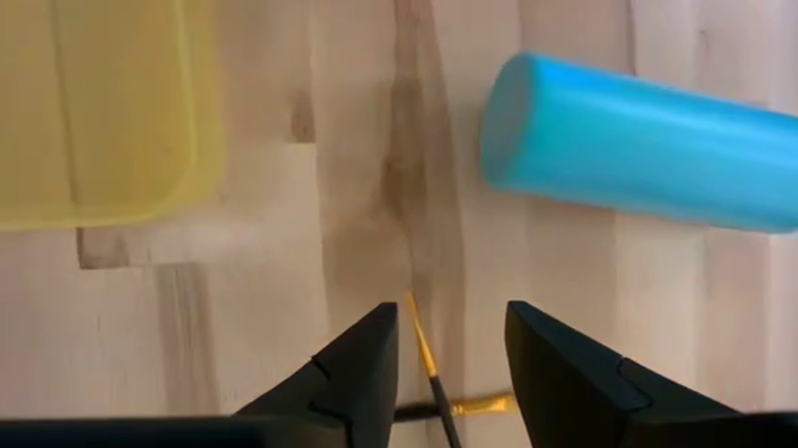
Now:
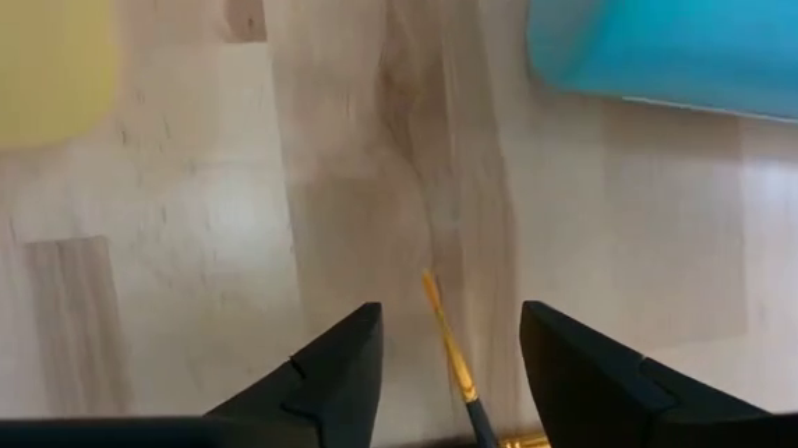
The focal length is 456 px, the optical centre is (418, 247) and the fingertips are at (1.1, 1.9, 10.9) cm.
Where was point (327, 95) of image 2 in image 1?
[349, 177]
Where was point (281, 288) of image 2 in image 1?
[314, 297]
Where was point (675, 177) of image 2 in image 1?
[572, 242]
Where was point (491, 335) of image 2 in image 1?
[448, 333]
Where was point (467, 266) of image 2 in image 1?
[435, 287]
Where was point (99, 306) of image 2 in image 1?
[198, 307]
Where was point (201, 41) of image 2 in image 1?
[273, 140]
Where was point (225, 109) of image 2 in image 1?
[285, 184]
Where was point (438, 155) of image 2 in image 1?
[419, 218]
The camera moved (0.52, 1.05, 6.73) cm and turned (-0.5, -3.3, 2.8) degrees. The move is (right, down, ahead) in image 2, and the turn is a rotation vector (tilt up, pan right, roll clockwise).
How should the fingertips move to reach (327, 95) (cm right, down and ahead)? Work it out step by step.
In image 1: (349, 177)
Lens distortion: small
With the camera's turn undone = (349, 177) rotated by (0.5, 3.3, -2.8) degrees = (372, 176)
Shift in y = 176 - 95 = 81 px
Pixels from centre = 176 - 247 = -71 px
Depth = (focal length × move down - pixels from centre × move ahead) / shift = (456 × 1.05 - (-71) × 6.73) / 81 = (478.8 - (-477.83)) / 81 = 956.63 / 81 = 11.8 cm
Right of the camera = (x - centre x) × depth / focal length = (327 - 418) × 11.8 / 456 = -2.4 cm
Down from the camera = (y - centre y) × depth / focal length = (95 - 247) × 11.8 / 456 = -3.9 cm
From the fingertips = (right, down, depth) - fingertips = (-2.4, -3.9, 11.8) - (1.1, 1.9, 10.9) = (-3.5, -5.8, 0.9) cm
Between the fingers? no
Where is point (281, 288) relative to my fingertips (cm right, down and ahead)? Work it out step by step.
In image 1: (314, 297)
Lens distortion: small
With the camera's turn undone = (314, 297) rotated by (0.5, 3.3, -2.8) degrees = (344, 297)
Shift in x = 344 - 281 = 63 px
Pixels from centre = 344 - 418 = -74 px
Depth = (focal length × move right - pixels from centre × move ahead) / shift = (456 × 0.52 - (-74) × 6.73) / 63 = (237.12 - (-498.02)) / 63 = 735.14 / 63 = 11.7 cm
Right of the camera = (x - centre x) × depth / focal length = (281 - 418) × 11.7 / 456 = -3.5 cm
Down from the camera = (y - centre y) × depth / focal length = (288 - 247) × 11.7 / 456 = 1.1 cm
From the fingertips = (right, down, depth) - fingertips = (-3.5, 1.1, 11.7) - (1.1, 1.9, 10.9) = (-4.6, -0.8, 0.8) cm
Between the fingers? maybe
